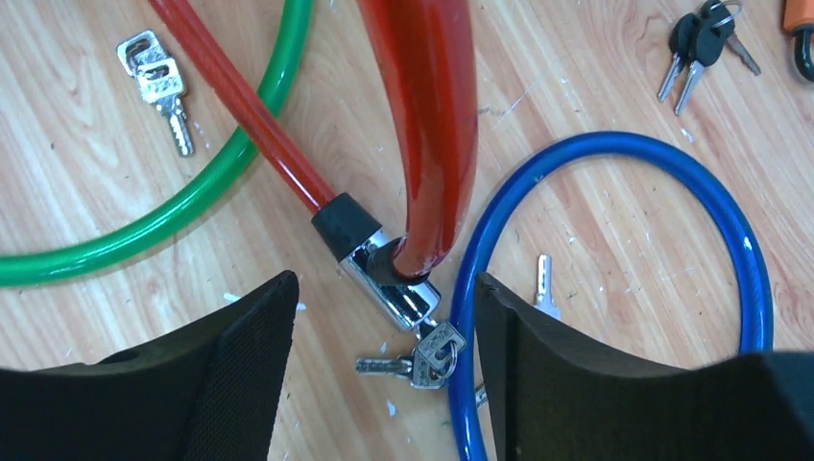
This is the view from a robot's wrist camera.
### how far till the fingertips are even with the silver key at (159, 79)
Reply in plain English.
The remaining forward travel before the fingers are even with the silver key at (159, 79) is 76mm.

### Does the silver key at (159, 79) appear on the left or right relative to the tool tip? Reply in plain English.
Relative to the end effector, the silver key at (159, 79) falls on the left.

